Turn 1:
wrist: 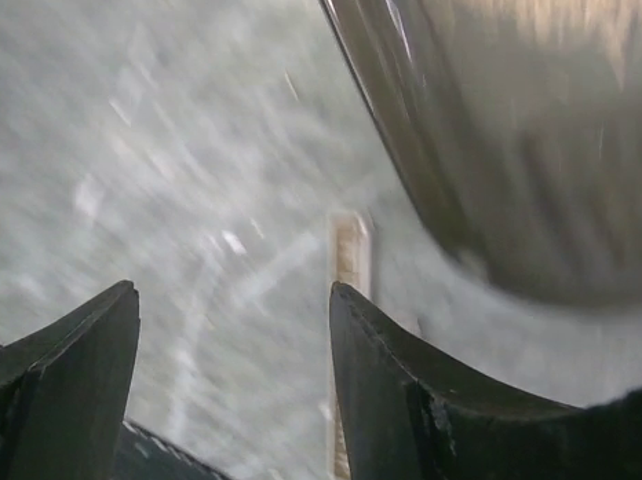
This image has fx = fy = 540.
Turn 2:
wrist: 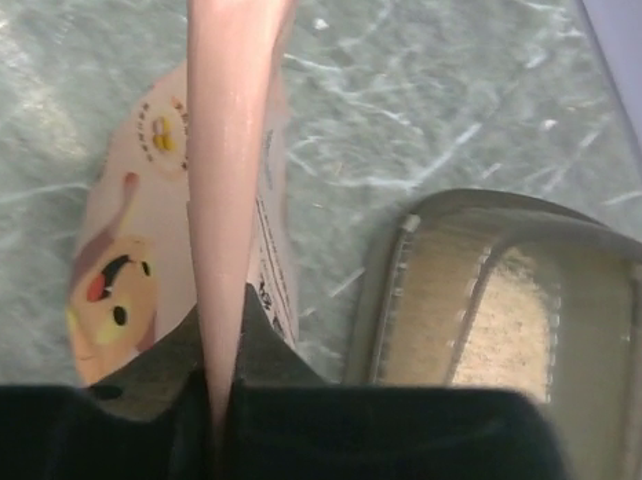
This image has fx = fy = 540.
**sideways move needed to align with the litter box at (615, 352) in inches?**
12.3 inches to the right or so.

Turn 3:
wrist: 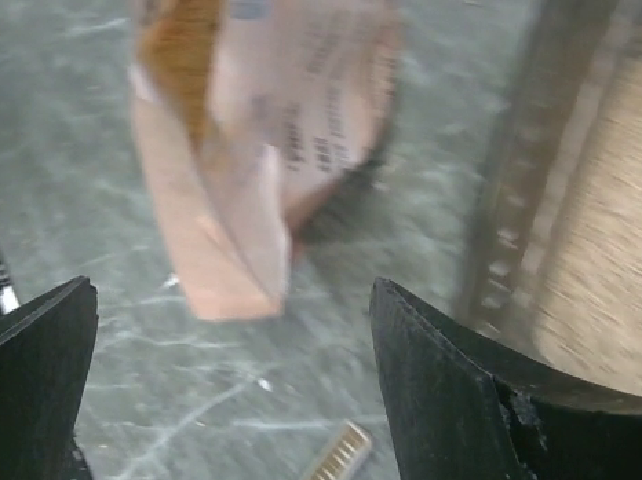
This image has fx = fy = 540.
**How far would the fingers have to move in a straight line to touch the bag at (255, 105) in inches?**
approx 3.0 inches

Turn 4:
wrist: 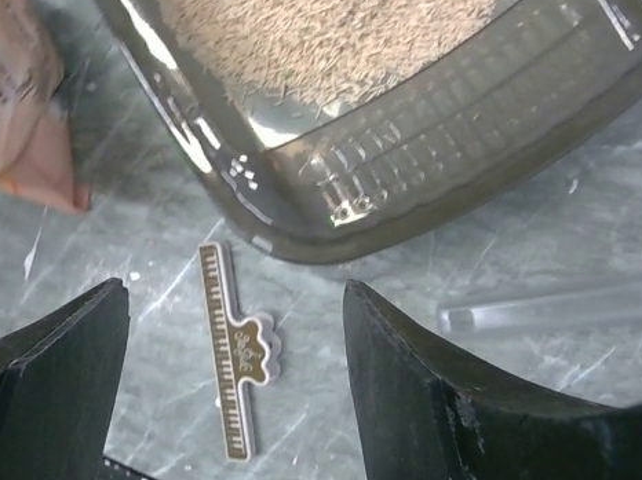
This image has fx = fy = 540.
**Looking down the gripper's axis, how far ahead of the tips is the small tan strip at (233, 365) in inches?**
About 3.0 inches along the axis.

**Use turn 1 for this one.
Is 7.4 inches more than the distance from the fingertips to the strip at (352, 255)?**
Yes

